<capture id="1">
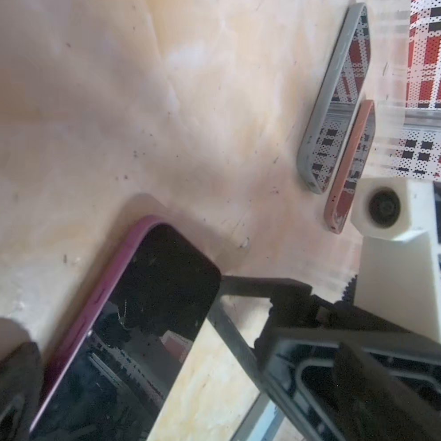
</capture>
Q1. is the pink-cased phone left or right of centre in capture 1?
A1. Left.

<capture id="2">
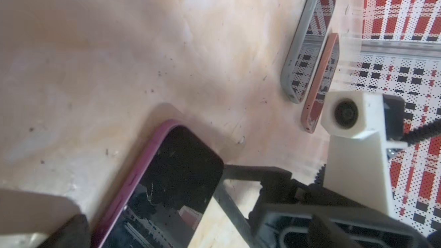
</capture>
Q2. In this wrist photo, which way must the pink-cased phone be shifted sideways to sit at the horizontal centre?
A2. Right.

